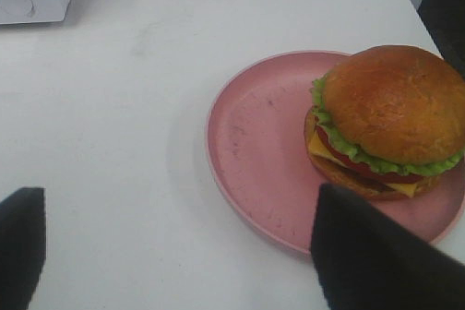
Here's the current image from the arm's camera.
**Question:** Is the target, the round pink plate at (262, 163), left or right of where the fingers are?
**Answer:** Right, as far as I can tell.

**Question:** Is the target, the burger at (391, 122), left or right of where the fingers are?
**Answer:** Right, as far as I can tell.

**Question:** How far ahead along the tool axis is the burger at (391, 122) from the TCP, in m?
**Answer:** The burger at (391, 122): 0.176 m.

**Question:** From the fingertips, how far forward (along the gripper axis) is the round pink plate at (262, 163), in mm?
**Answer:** 253 mm ahead.

